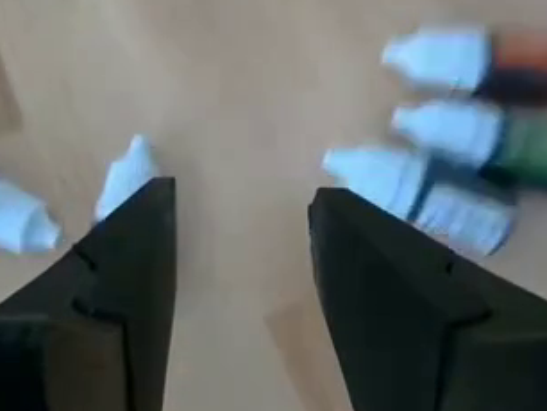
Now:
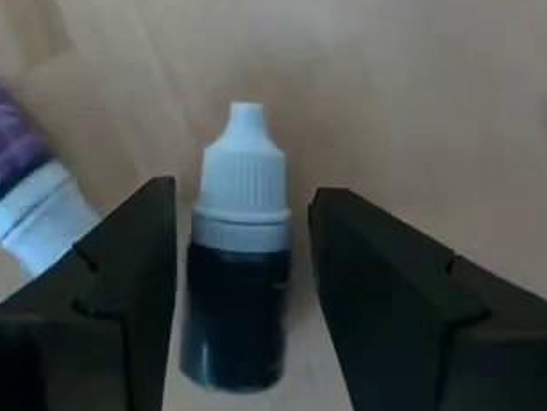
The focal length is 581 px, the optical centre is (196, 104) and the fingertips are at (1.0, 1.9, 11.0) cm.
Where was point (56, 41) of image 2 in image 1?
[14, 122]
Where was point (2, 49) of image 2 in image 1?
out of view
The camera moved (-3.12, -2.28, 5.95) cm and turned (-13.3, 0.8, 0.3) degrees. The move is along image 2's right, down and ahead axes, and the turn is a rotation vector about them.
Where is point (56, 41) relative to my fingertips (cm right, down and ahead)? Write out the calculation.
Match in image 1: (14, 122)
Lens distortion: small
Corrected for the turn = (14, 122) rotated by (13.3, -0.8, -0.3) degrees = (1, -14)
Parallax in x = 1 − 56 = -55 px
Pixels from centre = 1 − 196 = -195 px
Depth = (focal length × move right − pixels from centre × move ahead) / parallax = (581 × (-3.12) − (-195) × 5.95) / (-55) = (-1812.72 − (-1160.25)) / (-55) = -652.47 / (-55) = 11.9 cm
Right of the camera = (x − centre x) × depth / focal length = (56 − 196) × 11.9 / 581 = -2.9 cm
Down from the camera = (y − centre y) × depth / focal length = (41 − 104) × 11.9 / 581 = -1.3 cm
Offset = (right, down, depth) − fingertips = (-2.9, -1.3, 11.9) − (1.0, 1.9, 11.0) = (-3.9, -3.2, 0.9) cm
Between the fingers? no
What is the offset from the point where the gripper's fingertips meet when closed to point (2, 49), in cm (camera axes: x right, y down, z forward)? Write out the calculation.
Match in image 1: out of view, so can't triangulate
Estimated depth ≈ 11.9 cm
Right of the camera = (x − centre x) × depth / focal length = (2 − 196) × 11.9 / 581 = -4.0 cm
Down from the camera = (y − centre y) × depth / focal length = (49 − 104) × 11.9 / 581 = -1.1 cm
Offset = (right, down, depth) − fingertips = (-4.0, -1.1, 11.9) − (1.0, 1.9, 11.0) = (-5.0, -3.0, 0.9) cm
Between the fingers? no
